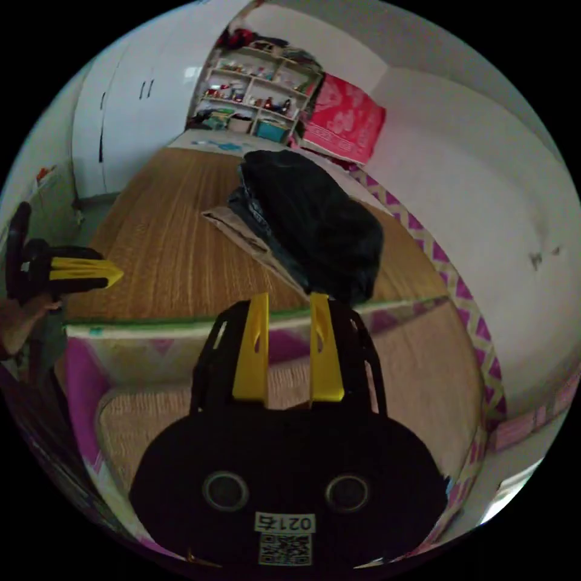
Prompt: Out of the point at (334, 164) and the point at (247, 278), which is closer in?
Response: point at (247, 278)

Prompt: What distance separates the point at (424, 345) from the camera? Answer in metres. Just the number.
Response: 0.60

Prompt: please estimate depth for the point at (219, 173)
Answer in metres. Just the number.
Response: 0.63

Prompt: How far apart, point to point, are the point at (415, 243) and the point at (424, 345)? Answer in metres. Just the number.
Response: 1.26

Prompt: Checking: how far is the point at (377, 149) from the point at (336, 169)? Answer in metres. Just the number.
Response: 0.66

